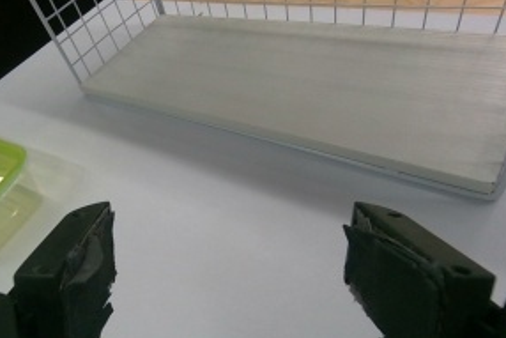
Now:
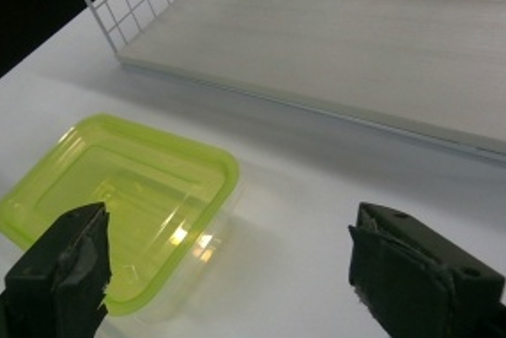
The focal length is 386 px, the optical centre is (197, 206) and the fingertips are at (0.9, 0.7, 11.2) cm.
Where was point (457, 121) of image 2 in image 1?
[381, 149]
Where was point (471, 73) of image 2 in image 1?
[392, 107]
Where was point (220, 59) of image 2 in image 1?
[177, 91]
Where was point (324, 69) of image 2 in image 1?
[270, 102]
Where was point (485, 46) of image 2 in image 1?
[403, 84]
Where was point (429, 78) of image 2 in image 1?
[358, 111]
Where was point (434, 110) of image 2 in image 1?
[362, 139]
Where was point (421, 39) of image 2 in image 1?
[352, 77]
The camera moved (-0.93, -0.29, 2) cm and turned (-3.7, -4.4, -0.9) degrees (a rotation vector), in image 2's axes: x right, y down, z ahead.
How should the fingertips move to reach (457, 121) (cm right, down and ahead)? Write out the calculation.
Same point in image 1: (381, 149)
Lens distortion: small
With the camera's turn undone = (381, 149) rotated by (3.7, 4.4, 0.9) degrees = (422, 124)
Parallax in x = 422 - 457 = -35 px
Pixels from centre = 422 - 197 = 225 px
Depth = (focal length * move right - pixels from centre * move ahead) / parallax = (386 * (-0.93) - 225 * 2) / (-35) = (-358.98 - 450) / (-35) = -808.98 / (-35) = 23.1 cm
Right of the camera: about 15.7 cm
Down from the camera: about -5.2 cm
Offset = (right, down, depth) - fingertips = (15.7, -5.2, 23.1) - (0.9, 0.7, 11.2) = (14.8, -5.9, 11.9) cm
Between the fingers? no
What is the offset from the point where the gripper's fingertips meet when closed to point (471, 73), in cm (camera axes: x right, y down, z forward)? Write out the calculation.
Same point in image 1: (392, 107)
Lens distortion: small
With the camera's turn undone = (392, 107) rotated by (3.7, 4.4, 0.9) degrees = (437, 78)
Parallax in x = 437 - 471 = -34 px
Pixels from centre = 437 - 197 = 240 px
Depth = (focal length * move right - pixels from centre * move ahead) / parallax = (386 * (-0.93) - 240 * 2) / (-34) = (-358.98 - 480) / (-34) = -838.98 / (-34) = 24.7 cm
Right of the camera: about 17.7 cm
Down from the camera: about -8.6 cm
Offset = (right, down, depth) - fingertips = (17.7, -8.6, 24.7) - (0.9, 0.7, 11.2) = (16.8, -9.3, 13.5) cm
Between the fingers? no
